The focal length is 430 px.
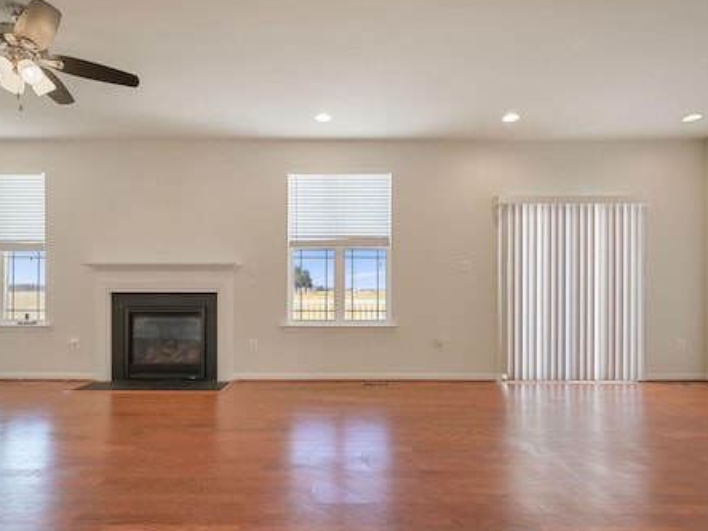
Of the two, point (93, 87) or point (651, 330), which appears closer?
point (93, 87)

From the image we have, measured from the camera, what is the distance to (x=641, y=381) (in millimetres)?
5044

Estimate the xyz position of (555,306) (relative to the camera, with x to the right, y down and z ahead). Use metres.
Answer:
(2.32, 0.49, 5.09)

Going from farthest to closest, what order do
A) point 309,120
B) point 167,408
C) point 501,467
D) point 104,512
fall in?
point 309,120 → point 167,408 → point 501,467 → point 104,512

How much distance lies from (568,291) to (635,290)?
2.52 ft

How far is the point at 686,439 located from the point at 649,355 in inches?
94.9

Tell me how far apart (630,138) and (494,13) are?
10.8 feet

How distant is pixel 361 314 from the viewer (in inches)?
203

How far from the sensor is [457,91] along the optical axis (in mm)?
3991

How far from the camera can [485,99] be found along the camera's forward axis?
416 cm

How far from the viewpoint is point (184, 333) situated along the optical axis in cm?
499

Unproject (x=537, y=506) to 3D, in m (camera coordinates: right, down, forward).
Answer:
(0.86, 1.14, 1.99)

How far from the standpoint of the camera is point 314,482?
2.21 m

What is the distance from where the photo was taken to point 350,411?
144 inches

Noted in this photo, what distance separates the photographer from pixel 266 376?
4957 mm

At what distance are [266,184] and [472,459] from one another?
3762 millimetres

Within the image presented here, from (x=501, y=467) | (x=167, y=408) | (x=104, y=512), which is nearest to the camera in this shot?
(x=104, y=512)

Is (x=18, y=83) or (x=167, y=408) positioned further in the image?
(x=167, y=408)

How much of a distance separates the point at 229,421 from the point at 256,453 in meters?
0.80

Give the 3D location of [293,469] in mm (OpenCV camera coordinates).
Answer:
(-352, 1172, 2382)

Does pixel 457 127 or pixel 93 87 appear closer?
pixel 93 87

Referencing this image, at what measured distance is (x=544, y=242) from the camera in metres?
5.13

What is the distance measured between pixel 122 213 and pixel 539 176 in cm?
494
